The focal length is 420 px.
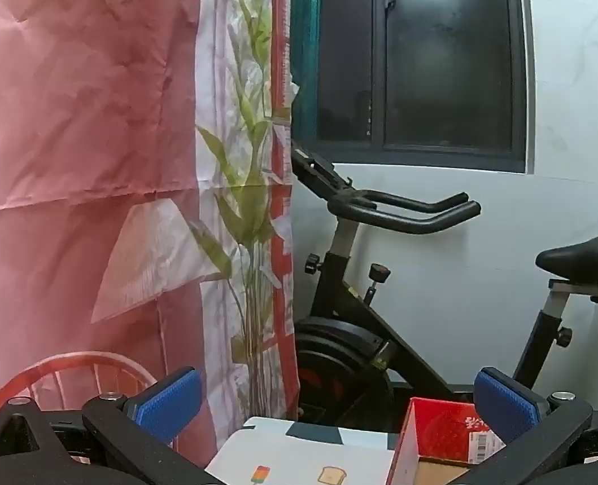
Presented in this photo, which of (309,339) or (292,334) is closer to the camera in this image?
(292,334)

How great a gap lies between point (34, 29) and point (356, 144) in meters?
1.254

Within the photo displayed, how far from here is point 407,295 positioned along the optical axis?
1.318 m

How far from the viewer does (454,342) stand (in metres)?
1.284

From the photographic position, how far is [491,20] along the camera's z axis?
122.4 cm

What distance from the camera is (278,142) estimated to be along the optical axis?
0.861 m

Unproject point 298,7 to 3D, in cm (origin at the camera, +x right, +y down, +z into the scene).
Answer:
(-2.1, -94.3, 150.2)

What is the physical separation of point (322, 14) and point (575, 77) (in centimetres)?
95.1

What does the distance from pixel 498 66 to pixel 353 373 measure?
111.4 centimetres

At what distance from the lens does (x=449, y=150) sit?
52.66 inches

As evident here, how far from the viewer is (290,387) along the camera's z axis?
96.6cm

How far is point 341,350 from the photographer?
1.088m

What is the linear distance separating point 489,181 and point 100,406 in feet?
4.219

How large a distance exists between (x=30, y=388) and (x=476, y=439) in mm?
619

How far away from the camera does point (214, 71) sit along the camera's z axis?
60.4 centimetres

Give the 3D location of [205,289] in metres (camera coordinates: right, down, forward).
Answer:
(-0.141, 0.069, 0.626)

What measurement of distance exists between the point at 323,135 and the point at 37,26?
1295mm

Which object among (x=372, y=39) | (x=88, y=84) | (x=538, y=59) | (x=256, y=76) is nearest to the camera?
(x=88, y=84)

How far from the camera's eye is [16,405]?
80mm

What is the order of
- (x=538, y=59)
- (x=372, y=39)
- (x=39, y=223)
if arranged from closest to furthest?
(x=39, y=223)
(x=538, y=59)
(x=372, y=39)

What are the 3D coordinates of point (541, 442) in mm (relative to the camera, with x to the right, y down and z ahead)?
(47, 39, 66)

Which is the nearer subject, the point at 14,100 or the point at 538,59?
the point at 14,100

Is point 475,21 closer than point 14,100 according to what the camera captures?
No
